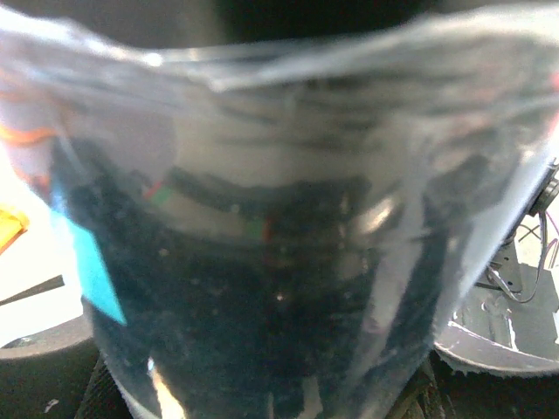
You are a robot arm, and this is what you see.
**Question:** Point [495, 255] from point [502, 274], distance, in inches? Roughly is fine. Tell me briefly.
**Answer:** The distance from point [495, 255] to point [502, 274] is 1 inch.

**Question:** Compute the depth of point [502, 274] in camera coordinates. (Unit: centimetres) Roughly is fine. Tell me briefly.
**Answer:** In camera coordinates, point [502, 274] has a depth of 45 centimetres.

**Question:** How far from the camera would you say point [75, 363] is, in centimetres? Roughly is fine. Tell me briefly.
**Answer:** Relative to the camera, point [75, 363] sits at a depth of 7 centimetres.

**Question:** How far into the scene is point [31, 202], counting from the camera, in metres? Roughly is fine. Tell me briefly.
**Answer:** Measured from the camera, point [31, 202] is 0.53 metres away.

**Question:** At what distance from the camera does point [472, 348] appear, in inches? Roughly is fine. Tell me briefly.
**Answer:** In this image, the depth of point [472, 348] is roughly 3 inches.

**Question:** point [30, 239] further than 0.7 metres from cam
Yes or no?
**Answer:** No

